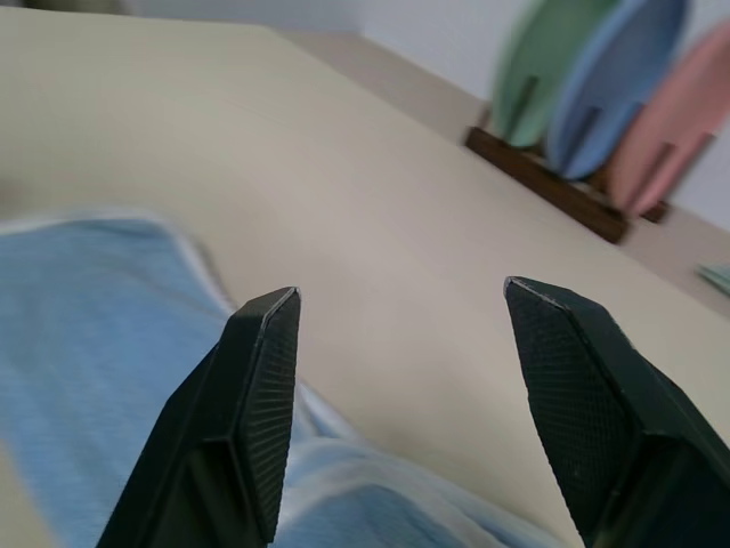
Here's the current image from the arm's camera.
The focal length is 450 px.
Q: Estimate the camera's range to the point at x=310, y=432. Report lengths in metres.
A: 0.188
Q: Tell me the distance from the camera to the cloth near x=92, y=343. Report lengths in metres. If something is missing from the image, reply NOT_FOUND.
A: 0.196
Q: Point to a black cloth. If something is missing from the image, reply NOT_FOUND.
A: NOT_FOUND
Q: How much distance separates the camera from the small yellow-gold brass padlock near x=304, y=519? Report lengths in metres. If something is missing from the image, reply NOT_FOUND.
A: NOT_FOUND
